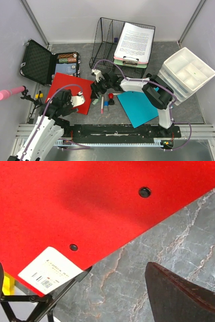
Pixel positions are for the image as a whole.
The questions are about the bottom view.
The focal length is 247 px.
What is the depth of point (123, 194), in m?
0.170
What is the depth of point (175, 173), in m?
0.148
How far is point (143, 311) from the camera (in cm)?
26.0
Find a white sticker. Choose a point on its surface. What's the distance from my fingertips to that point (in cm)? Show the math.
Where the fingertips would meet: pixel (73, 265), depth ≈ 14.9 cm
White sticker: pixel (50, 270), depth ≈ 25.7 cm
Ahead = object depth − fingertip depth = 25.7 − 14.9 = 10.8 cm
Right of the fingertips ≈ -2.6 cm
Down from the fingertips ≈ 1.8 cm
Total distance = √(ahead² + right² + down²) = √(10.8² + (-2.6)² + 1.8²) = 11.3 cm
